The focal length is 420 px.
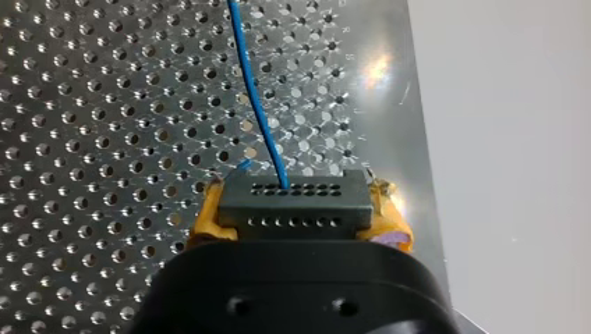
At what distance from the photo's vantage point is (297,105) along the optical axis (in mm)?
320

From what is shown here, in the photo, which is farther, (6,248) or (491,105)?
(491,105)

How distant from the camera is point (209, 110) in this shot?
30.6cm

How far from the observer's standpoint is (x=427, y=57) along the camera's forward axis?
0.338 meters

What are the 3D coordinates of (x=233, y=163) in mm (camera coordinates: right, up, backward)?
(-47, 11, -309)

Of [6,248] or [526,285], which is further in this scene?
[526,285]

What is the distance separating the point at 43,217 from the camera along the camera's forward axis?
29.3 centimetres

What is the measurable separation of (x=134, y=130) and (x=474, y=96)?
10.46 inches

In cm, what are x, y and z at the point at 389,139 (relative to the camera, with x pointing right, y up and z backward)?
(7.3, 3.1, -33.0)

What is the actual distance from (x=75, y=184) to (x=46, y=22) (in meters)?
0.123

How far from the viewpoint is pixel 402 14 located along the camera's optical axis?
335mm

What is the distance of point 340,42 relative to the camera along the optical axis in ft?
1.077

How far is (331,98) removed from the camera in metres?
0.325

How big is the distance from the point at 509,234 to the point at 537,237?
24 mm

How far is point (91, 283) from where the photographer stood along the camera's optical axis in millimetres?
296

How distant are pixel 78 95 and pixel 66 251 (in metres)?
0.113

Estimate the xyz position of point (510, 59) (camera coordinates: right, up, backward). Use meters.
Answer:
(0.174, 0.098, -0.343)

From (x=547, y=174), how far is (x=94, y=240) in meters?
0.351

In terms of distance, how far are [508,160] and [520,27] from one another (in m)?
0.111

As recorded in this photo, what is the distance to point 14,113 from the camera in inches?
11.93
